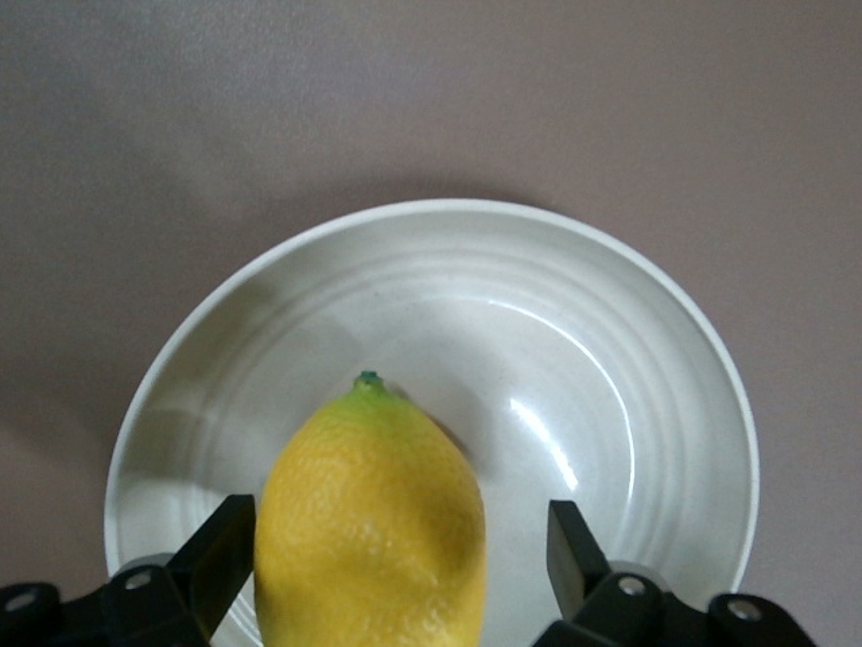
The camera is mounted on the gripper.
Is 4 centimetres more than the distance from the fingertips to the cream plate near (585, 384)? True or false? -> false
Please report the distance between the lens and the lemon. A rough figure will do. Don't use digits. -> eleven centimetres
